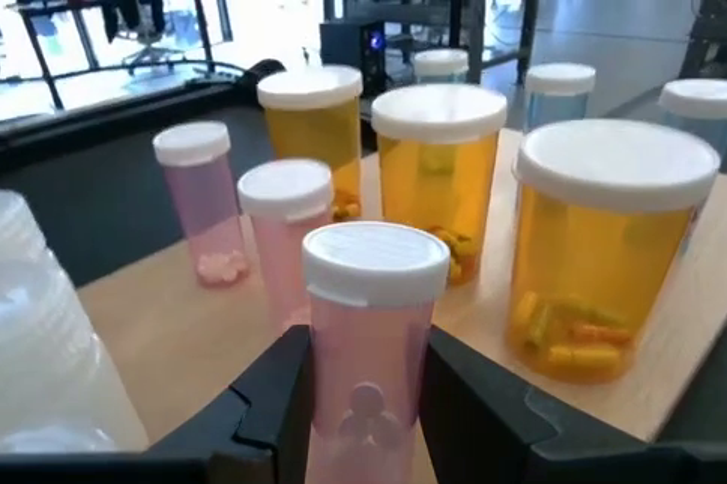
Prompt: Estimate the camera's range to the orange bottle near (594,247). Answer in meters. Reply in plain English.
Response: Measured from the camera, the orange bottle near (594,247) is 0.127m away.

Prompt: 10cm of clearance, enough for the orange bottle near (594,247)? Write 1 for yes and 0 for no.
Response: 1

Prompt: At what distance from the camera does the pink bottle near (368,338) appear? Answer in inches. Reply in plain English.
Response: The depth of the pink bottle near (368,338) is 3.4in.

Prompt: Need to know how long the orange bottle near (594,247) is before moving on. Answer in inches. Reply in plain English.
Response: A ruler laid along the orange bottle near (594,247) would read about 3.2in.

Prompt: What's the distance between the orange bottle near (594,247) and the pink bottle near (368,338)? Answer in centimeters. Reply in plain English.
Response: Measured in 3D, the distance from the orange bottle near (594,247) to the pink bottle near (368,338) is 7.6cm.

